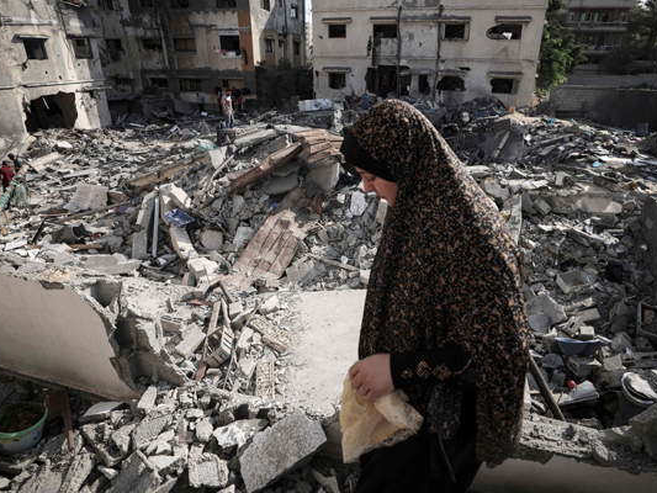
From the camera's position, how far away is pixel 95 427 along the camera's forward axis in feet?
10.8

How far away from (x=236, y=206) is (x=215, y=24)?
21278mm

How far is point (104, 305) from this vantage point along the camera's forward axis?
3586 millimetres

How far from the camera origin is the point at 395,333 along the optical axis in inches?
60.6

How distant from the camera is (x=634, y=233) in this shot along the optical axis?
21.9ft

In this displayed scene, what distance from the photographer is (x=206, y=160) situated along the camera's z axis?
9893mm

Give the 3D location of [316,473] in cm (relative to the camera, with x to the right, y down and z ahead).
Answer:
(-8, 163, 281)

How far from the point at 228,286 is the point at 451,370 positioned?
5606mm

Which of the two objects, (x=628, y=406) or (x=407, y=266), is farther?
(x=628, y=406)

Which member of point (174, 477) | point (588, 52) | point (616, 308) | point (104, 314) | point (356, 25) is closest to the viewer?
point (174, 477)

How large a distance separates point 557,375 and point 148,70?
98.3 feet

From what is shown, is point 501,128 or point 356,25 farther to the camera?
point 356,25

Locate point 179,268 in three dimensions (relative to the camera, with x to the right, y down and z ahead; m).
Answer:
(-2.85, 0.42, 7.74)

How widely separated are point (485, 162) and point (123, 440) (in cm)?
1181

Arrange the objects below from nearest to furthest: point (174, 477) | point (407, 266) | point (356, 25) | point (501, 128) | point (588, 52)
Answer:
1. point (407, 266)
2. point (174, 477)
3. point (501, 128)
4. point (356, 25)
5. point (588, 52)

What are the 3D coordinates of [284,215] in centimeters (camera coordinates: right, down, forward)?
(-89, -64, 807)

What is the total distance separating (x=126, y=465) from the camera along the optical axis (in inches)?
114

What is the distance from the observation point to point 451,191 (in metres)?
1.38

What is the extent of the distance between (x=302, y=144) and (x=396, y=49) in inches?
644

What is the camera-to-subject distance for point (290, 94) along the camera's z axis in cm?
2529

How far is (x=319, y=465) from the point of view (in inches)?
115

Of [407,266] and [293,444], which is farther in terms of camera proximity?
[293,444]

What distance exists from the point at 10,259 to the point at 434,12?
22062 mm
